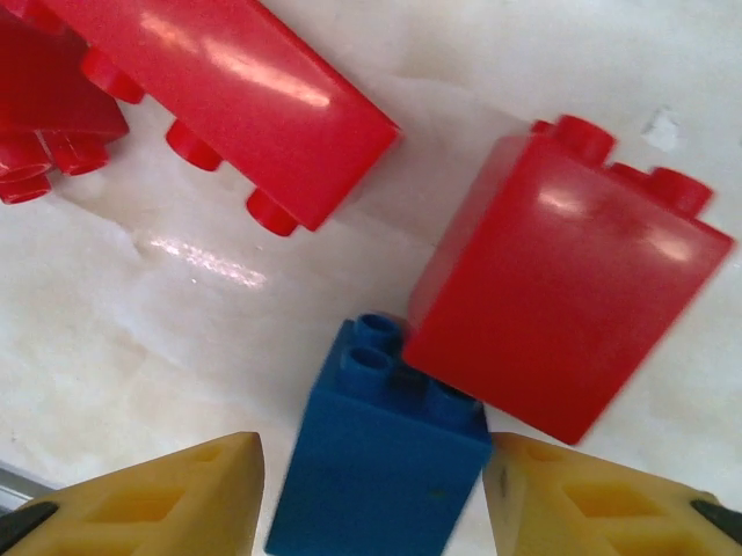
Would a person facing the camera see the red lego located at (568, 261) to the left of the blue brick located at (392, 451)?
yes

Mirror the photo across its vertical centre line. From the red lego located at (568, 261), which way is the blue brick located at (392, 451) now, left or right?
right

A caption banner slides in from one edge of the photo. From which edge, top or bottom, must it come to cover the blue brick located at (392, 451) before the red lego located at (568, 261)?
bottom

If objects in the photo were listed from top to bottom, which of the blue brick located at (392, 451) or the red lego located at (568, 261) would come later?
the blue brick

